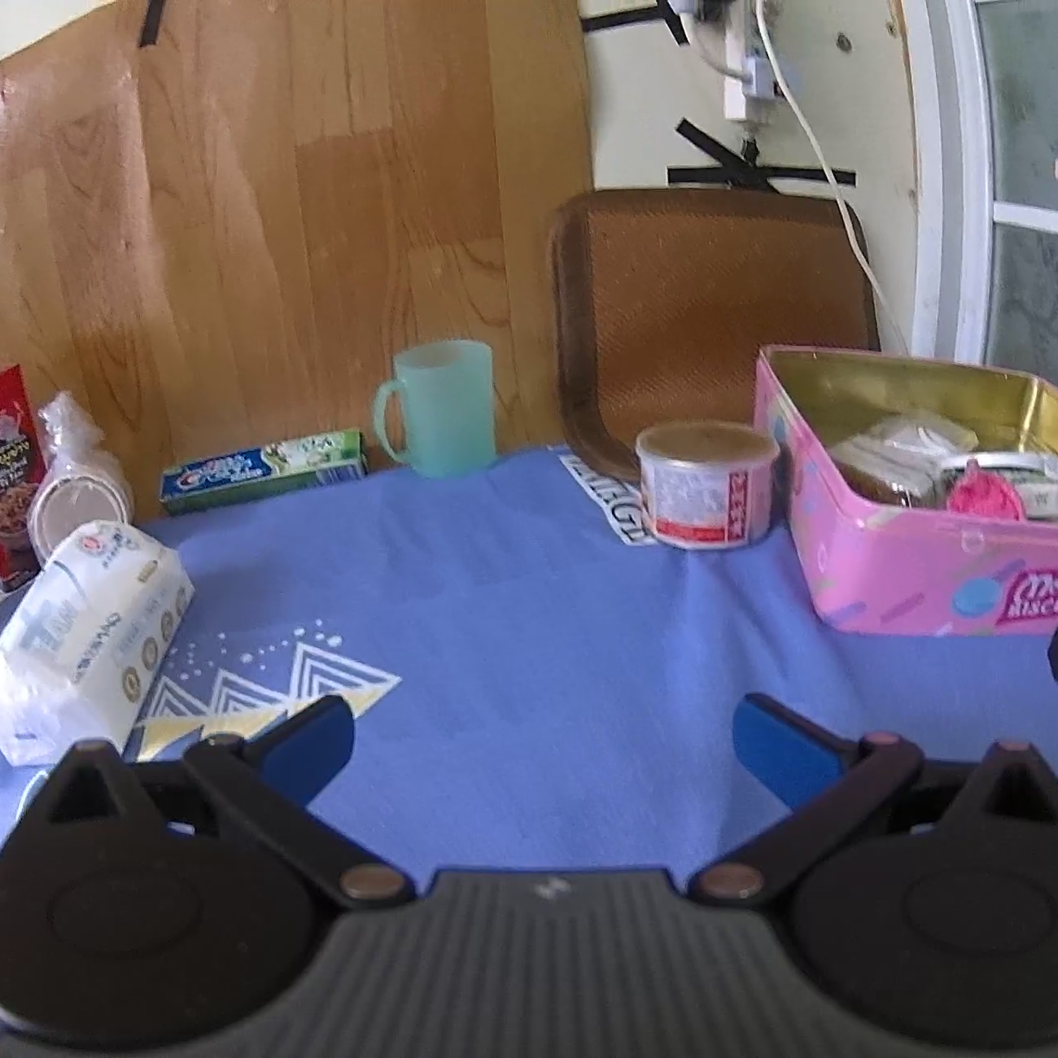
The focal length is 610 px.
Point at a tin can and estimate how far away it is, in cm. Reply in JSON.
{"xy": [706, 475], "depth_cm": 31.5}
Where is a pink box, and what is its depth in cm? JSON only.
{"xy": [892, 570], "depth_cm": 24.3}
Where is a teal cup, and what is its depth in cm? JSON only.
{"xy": [444, 380], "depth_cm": 43.7}
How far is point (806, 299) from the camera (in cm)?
53.5
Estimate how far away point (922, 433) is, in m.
0.422
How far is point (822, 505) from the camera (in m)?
0.275
